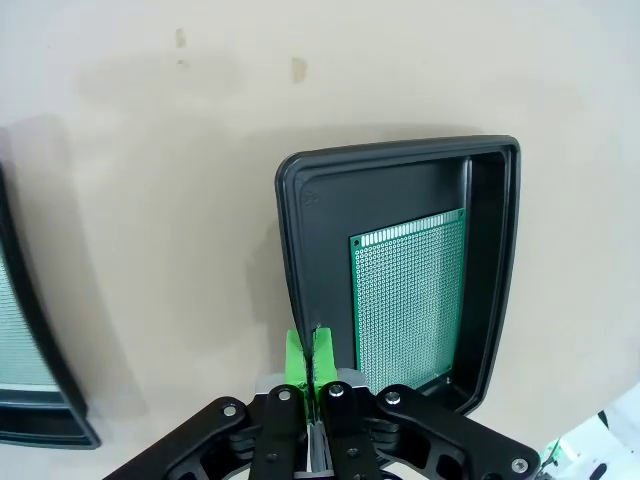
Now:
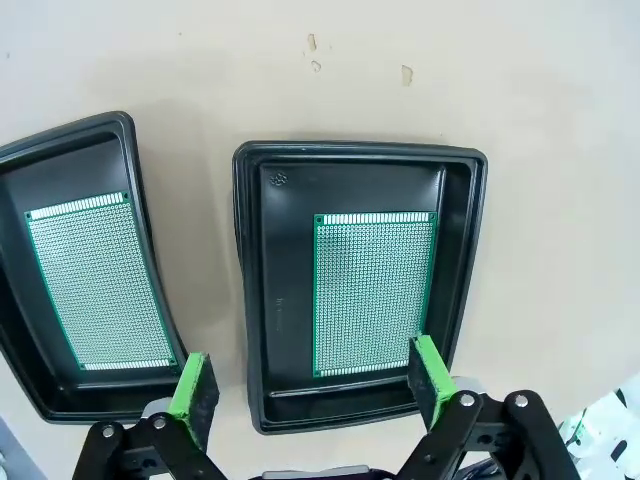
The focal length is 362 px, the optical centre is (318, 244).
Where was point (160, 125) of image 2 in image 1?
[22, 148]
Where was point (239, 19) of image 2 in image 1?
[97, 22]
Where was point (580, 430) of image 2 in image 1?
[557, 451]
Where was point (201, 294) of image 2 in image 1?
[77, 328]
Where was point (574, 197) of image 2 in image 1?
[537, 215]
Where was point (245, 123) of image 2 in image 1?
[101, 140]
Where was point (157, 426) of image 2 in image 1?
on the gripper
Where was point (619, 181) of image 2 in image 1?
[597, 194]
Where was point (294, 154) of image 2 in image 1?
moved
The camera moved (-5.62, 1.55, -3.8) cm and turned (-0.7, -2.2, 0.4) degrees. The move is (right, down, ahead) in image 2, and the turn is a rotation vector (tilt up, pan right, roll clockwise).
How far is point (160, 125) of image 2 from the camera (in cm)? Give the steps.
In image 1: (22, 148)
Lens distortion: too large to triangulate
Depth by eye ~ 17.3 cm
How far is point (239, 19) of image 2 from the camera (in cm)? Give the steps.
In image 1: (97, 22)
Lens distortion: too large to triangulate
Depth by eye ~ 16.2 cm
